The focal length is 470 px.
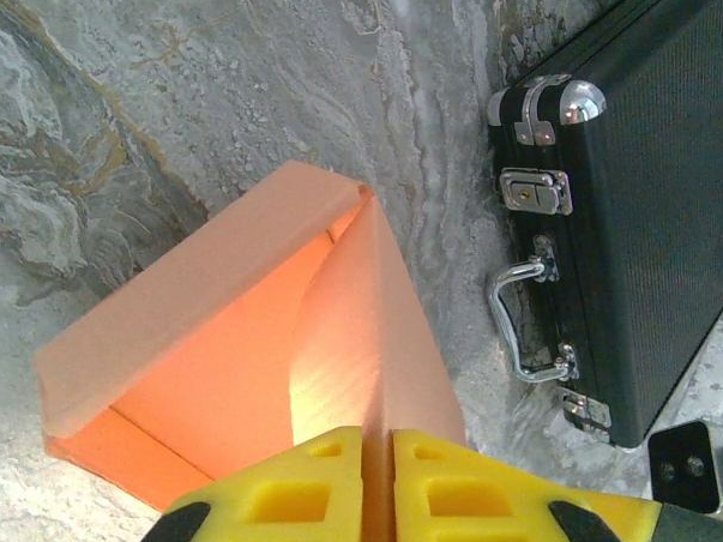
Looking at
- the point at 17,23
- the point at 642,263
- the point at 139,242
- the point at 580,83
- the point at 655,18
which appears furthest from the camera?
the point at 642,263

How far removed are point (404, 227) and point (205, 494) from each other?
19.7 cm

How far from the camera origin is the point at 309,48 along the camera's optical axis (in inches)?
7.68

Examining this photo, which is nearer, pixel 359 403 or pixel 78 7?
pixel 359 403

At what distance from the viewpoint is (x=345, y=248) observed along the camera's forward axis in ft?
0.438

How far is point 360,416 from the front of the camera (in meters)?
0.098

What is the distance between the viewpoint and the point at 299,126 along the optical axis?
0.656 ft

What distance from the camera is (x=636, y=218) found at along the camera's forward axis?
0.870 feet

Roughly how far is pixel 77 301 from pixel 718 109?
383 mm

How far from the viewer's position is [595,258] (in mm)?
265

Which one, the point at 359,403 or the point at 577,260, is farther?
the point at 577,260

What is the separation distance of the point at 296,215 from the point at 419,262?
14.1 centimetres

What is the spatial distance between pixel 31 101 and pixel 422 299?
0.196 meters

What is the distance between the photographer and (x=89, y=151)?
0.156 meters

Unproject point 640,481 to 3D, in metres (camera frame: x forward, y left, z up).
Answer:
(0.596, -0.363, -0.274)

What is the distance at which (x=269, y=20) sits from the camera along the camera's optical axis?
0.599 feet

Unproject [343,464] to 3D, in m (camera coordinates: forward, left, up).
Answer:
(0.073, 0.003, -0.030)

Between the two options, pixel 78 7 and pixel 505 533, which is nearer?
pixel 505 533

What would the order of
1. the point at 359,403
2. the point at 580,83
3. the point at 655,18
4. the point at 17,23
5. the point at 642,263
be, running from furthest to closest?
the point at 642,263, the point at 655,18, the point at 580,83, the point at 17,23, the point at 359,403

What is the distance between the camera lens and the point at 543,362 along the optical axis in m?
0.370

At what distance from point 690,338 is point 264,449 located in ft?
1.180

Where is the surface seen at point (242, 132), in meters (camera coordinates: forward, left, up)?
(0.185, 0.047, 0.054)

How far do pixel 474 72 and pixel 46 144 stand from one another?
20.5 centimetres
